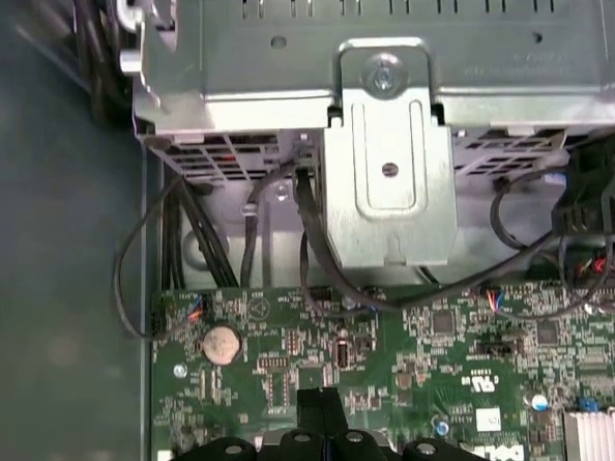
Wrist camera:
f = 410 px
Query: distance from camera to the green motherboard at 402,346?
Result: about 228 millimetres
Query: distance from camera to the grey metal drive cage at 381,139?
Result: about 156 millimetres
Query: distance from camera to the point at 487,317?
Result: about 230 millimetres
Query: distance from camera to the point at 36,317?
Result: about 134 millimetres
